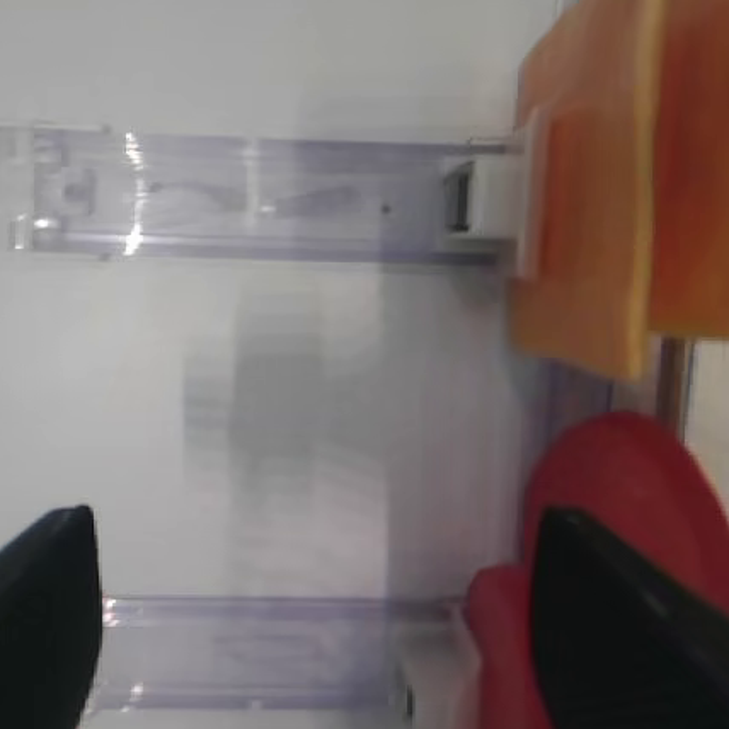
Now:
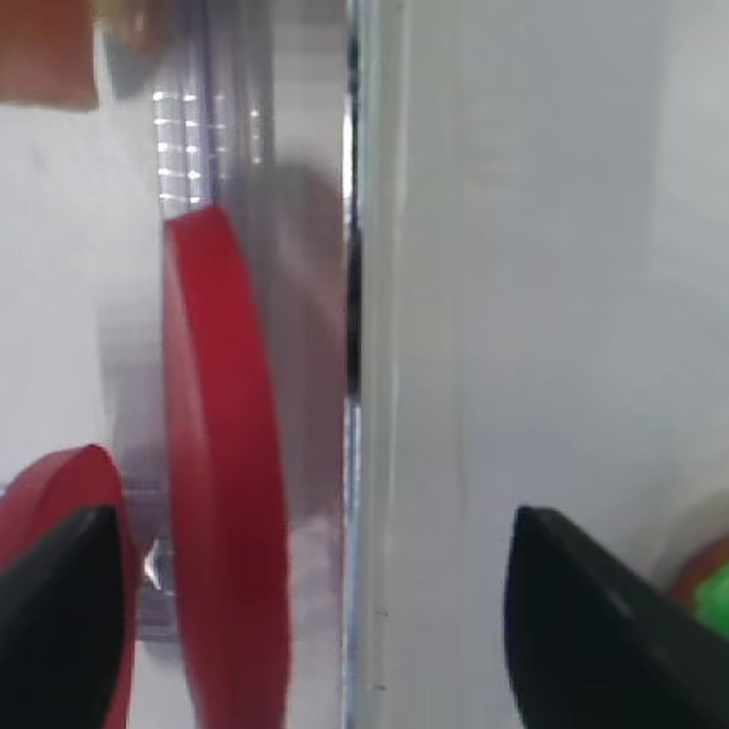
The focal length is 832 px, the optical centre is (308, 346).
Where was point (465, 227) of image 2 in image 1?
[726, 398]
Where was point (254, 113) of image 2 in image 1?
hidden
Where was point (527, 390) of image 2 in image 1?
out of view
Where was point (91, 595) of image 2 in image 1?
on the gripper
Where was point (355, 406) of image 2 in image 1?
hidden
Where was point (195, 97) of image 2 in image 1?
hidden
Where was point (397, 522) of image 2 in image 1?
hidden
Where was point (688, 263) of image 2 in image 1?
out of view
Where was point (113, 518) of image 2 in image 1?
on the gripper
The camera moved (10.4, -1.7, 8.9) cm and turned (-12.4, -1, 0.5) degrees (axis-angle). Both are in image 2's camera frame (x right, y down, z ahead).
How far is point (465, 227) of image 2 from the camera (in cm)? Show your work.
In image 1: (726, 398)
Lens distortion: small
Without the rotation = (726, 398) rotated by (12.4, 1, -0.5) degrees = (749, 213)
Disparity in x = 749 - 465 = 284 px
Pixels from centre = 749 - 308 = 441 px
Depth = (focal length * move right - pixels from centre * move ahead) / disparity = (832 * 10.4 - 441 * 8.9) / 284 = (8652.8 - 3924.9) / 284 = 4727.9 / 284 = 16.6 cm
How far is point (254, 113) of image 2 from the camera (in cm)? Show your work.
In image 1: hidden, so can't triangulate
Depth by eye ≈ 16.5 cm
